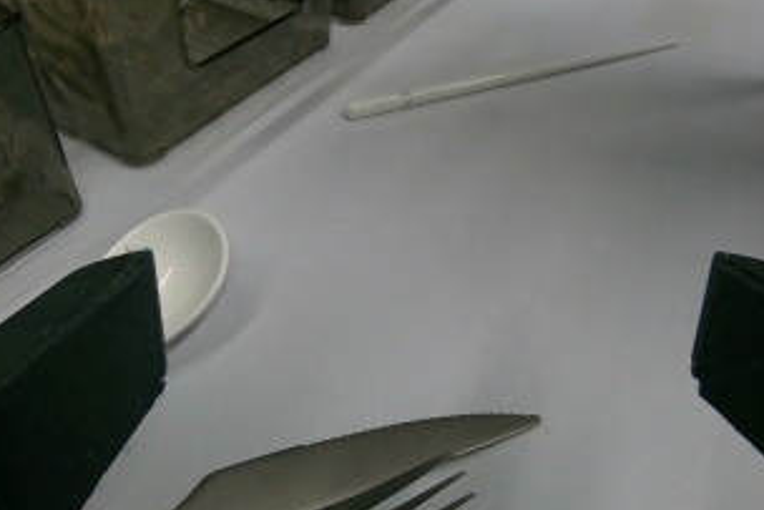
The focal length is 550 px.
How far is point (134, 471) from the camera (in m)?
0.147
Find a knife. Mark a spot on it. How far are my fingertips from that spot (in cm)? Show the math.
Where the fingertips would meet: at (426, 270), depth: about 11.4 cm
Knife: at (260, 493), depth: about 14.4 cm
Ahead = object depth - fingertip depth = 14.4 - 11.4 = 3.0 cm
Right of the fingertips: about -4.1 cm
Down from the fingertips: about 6.2 cm
Total distance = sqrt(ahead^2 + right^2 + down^2) = sqrt(3.0^2 + (-4.1)^2 + 6.2^2) = 8.0 cm
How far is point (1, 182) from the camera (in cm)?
17.7
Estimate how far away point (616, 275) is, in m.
0.214
